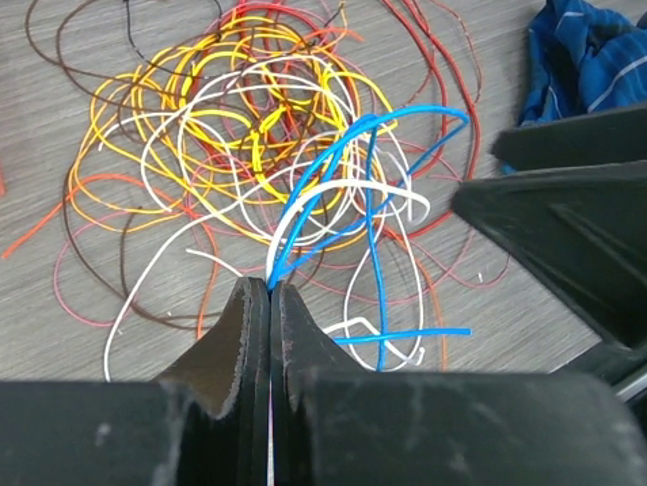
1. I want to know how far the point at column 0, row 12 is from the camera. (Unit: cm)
35.7 centimeters
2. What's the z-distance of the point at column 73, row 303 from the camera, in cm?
34.1 centimeters
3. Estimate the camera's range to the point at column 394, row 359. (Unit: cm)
41.1 centimeters
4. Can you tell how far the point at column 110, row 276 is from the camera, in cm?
35.2 centimeters
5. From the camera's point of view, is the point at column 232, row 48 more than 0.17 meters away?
yes
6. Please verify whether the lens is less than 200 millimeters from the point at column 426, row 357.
no
